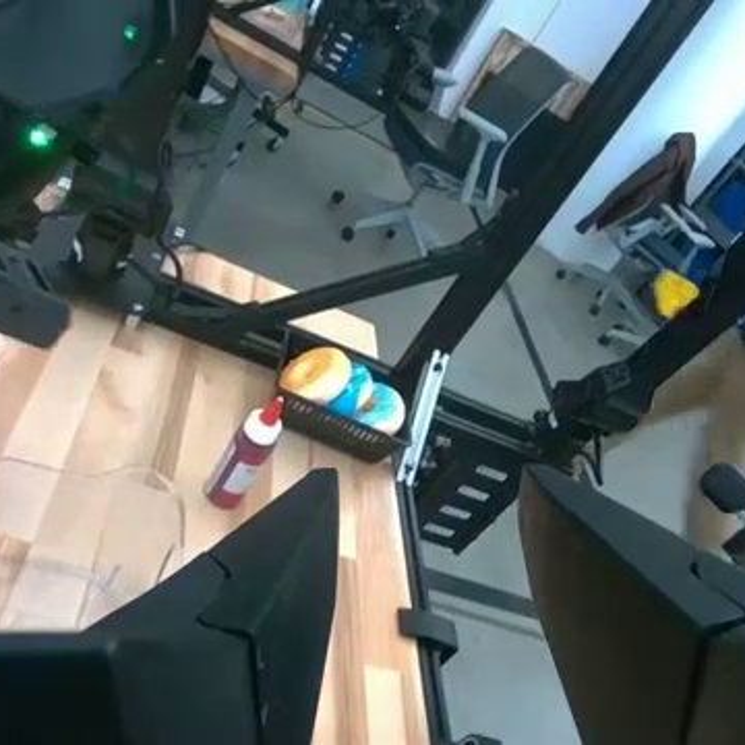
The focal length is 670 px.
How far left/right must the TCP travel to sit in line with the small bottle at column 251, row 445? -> Measured left/right from the fingertips, the small bottle at column 251, row 445 sits 113 mm left.
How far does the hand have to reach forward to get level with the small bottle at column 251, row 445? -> The gripper's remaining advance to be level with the small bottle at column 251, row 445 is 395 mm.
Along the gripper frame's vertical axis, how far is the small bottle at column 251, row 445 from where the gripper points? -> The up/down move of the end effector in its own frame that lines it up with the small bottle at column 251, row 445 is 180 mm down.
